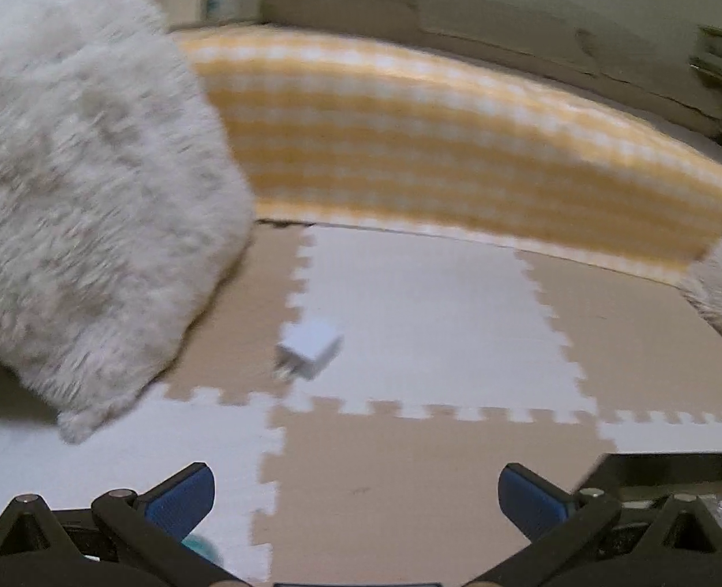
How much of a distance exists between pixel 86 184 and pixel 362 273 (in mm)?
311

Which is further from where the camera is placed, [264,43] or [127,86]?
[264,43]

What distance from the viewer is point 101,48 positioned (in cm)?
25.1

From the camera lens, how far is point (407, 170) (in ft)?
1.69

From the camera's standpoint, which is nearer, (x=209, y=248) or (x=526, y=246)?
(x=209, y=248)

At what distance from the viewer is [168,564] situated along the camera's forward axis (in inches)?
2.34

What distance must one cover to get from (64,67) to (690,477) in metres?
0.57

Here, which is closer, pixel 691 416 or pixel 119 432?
pixel 119 432

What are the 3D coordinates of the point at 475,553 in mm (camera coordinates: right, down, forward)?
(78, 168, 239)

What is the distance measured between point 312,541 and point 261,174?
1.419ft

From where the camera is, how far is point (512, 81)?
1.508ft

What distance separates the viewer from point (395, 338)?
40.3 centimetres

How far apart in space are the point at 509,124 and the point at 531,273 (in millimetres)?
196

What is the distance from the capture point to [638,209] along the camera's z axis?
1.689 feet

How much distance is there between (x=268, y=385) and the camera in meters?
0.34

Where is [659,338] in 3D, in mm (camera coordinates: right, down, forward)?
(392, 42, 465)

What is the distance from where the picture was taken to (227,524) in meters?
0.24

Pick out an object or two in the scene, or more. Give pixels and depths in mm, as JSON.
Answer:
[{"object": "white plug adapter", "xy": [309, 349], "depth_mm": 346}, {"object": "yellow checked cushion", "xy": [444, 136], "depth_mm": 472}]
